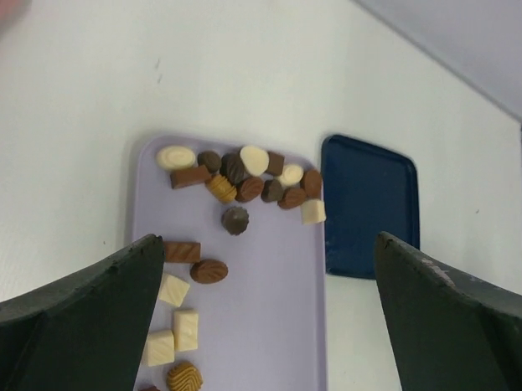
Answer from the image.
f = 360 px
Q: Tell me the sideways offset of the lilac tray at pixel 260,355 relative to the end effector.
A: Left 1.1 centimeters
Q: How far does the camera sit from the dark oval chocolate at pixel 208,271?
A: 34.7 centimeters
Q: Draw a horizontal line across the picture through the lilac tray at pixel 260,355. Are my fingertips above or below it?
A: Above
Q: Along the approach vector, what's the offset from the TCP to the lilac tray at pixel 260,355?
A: 3.1 centimeters
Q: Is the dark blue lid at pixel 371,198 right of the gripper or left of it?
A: Right
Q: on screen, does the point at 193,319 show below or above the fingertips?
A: Below
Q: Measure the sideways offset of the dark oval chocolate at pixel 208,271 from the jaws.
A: Left 5.9 centimeters
